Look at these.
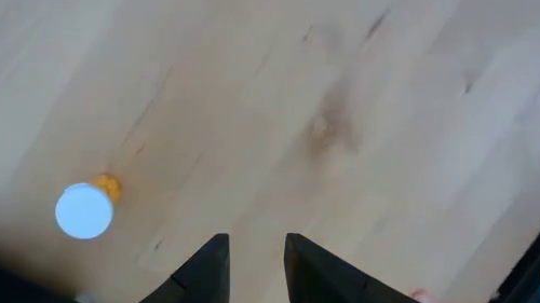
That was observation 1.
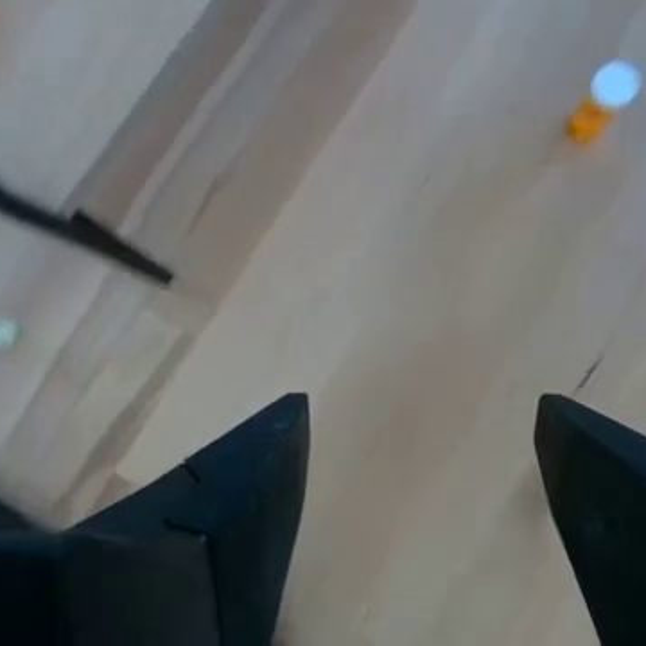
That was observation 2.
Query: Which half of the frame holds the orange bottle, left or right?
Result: right
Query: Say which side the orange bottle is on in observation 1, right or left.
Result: left
